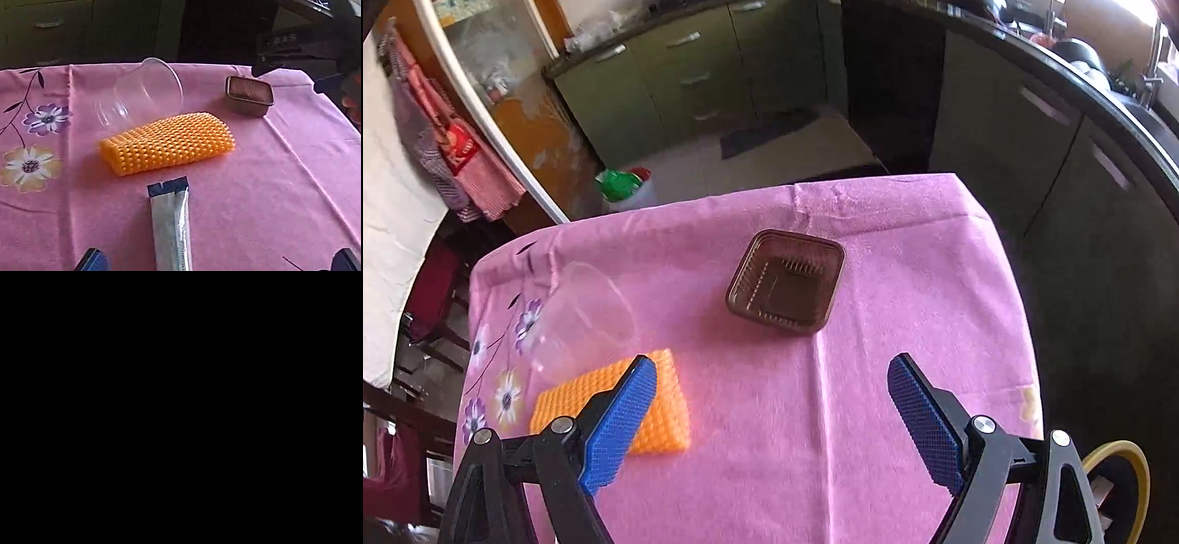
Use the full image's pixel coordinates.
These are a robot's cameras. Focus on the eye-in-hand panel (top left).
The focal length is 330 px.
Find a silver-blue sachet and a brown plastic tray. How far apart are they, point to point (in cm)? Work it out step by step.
Silver-blue sachet: at (173, 241), depth ≈ 24.5 cm
Brown plastic tray: at (249, 95), depth ≈ 46.3 cm
Difference in the image plane ≈ 17.8 cm
Depth difference = 46.3 − 24.5 = 21.8 cm
Total distance = √(difference in the image plane² + depth difference²) = √(17.8² + 21.8²) = 28.1 cm
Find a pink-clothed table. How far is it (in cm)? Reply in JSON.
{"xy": [7, 246], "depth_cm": 22.9}
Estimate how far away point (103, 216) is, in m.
0.279
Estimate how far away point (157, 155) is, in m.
0.323
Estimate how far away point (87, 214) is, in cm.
27.6
